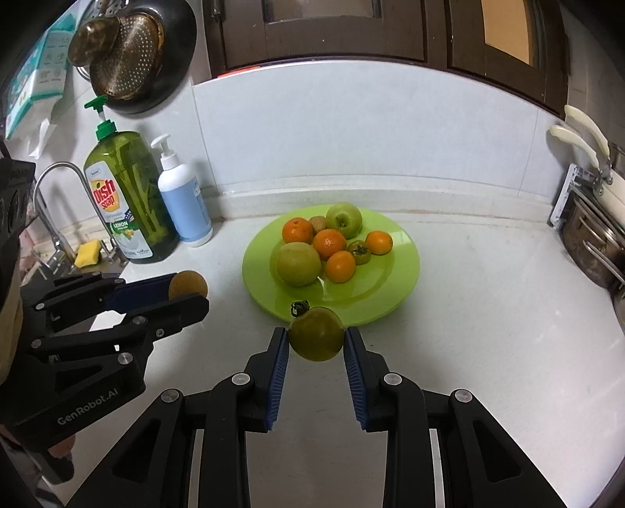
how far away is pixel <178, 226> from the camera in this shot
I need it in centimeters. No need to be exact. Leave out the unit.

33

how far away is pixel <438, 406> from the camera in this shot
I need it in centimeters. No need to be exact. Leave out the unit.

7

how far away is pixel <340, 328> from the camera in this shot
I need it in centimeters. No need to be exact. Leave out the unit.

12

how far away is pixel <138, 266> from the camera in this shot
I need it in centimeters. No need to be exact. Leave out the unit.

35

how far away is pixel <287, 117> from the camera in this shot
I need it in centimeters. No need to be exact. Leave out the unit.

30

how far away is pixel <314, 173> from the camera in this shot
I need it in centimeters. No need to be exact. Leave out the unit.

37

